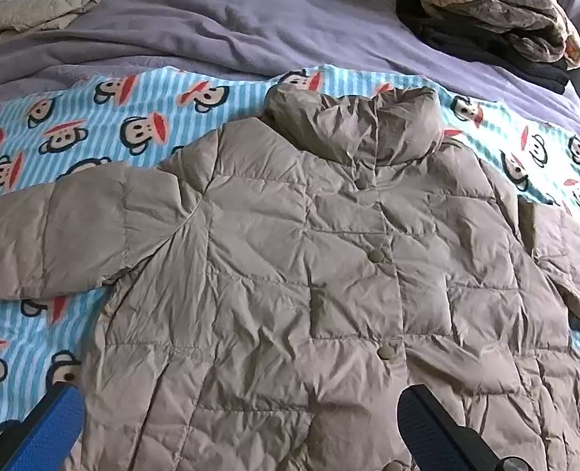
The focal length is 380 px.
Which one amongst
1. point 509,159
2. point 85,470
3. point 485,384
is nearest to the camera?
point 85,470

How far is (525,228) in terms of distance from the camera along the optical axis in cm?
43.7

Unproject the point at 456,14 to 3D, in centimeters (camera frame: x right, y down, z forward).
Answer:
(40.1, -51.8, 70.5)

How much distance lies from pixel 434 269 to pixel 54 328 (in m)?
0.422

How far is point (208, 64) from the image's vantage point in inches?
24.09

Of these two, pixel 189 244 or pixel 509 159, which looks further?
pixel 509 159

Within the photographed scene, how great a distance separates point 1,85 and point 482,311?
943 mm

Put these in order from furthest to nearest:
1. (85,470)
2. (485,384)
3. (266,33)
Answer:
(266,33), (485,384), (85,470)

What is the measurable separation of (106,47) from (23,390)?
63.7cm

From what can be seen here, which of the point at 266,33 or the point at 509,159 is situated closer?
the point at 509,159

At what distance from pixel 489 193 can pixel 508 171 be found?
0.132 m

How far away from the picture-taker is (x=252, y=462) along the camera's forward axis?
0.858ft

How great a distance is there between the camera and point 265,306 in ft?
1.134

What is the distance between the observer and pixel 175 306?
34.1cm

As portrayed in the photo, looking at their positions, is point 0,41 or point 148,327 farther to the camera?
point 0,41

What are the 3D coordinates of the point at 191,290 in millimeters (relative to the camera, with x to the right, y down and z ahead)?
(-94, 52, 348)

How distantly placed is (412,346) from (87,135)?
51.6cm

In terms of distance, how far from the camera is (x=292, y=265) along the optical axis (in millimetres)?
379

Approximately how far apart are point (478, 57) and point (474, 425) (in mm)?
772

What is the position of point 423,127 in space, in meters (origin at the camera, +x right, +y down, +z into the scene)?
(0.179, -0.144, 0.463)

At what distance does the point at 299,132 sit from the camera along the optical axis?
1.510ft

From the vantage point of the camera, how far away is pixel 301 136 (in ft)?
1.510

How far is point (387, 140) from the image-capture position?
462mm
